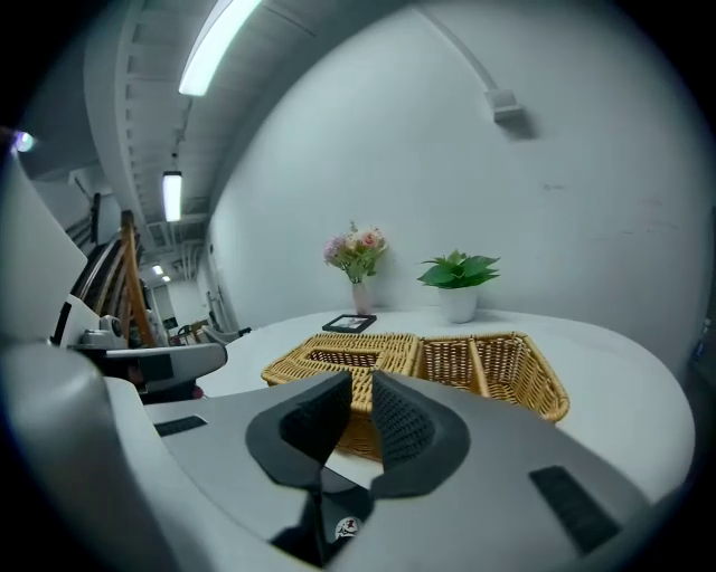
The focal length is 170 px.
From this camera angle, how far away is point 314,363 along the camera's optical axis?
7.97 inches

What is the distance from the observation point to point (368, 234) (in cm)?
49.7

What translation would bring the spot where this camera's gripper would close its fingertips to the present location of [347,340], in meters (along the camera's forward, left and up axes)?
(0.148, 0.015, -0.027)

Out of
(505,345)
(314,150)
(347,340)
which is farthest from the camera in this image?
(314,150)

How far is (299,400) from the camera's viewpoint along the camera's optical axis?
6.5cm

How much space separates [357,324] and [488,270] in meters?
0.396

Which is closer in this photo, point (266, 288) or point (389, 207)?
point (389, 207)

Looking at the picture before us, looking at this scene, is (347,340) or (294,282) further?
(294,282)

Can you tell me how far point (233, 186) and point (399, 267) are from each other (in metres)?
1.917

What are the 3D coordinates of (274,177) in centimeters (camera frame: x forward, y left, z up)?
(89.3, 55.0, 70.9)

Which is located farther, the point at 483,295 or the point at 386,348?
the point at 483,295

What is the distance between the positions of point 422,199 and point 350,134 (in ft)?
1.392

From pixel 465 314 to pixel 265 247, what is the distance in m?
1.262

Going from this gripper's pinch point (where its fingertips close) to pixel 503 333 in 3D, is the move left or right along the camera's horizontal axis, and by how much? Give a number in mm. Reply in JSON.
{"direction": "right", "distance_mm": 191}

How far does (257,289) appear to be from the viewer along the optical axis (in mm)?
1381

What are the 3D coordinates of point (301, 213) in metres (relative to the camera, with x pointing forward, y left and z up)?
(0.819, 0.313, 0.391)

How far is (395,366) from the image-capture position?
0.169m

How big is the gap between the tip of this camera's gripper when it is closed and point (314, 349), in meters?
0.161

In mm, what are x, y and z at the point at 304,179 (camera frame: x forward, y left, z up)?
(752, 287, 557)

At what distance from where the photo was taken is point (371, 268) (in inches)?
23.69

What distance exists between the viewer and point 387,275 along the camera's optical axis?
25.01 inches

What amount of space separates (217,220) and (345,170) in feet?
7.878

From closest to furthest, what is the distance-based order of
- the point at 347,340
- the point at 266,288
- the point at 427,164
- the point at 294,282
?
1. the point at 347,340
2. the point at 427,164
3. the point at 294,282
4. the point at 266,288

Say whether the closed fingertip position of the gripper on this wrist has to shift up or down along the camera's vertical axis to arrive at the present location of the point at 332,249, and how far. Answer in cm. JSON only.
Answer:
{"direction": "up", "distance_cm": 17.4}

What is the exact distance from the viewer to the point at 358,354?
21.7 cm

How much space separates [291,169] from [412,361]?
3.500ft

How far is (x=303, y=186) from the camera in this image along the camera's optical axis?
0.767 meters
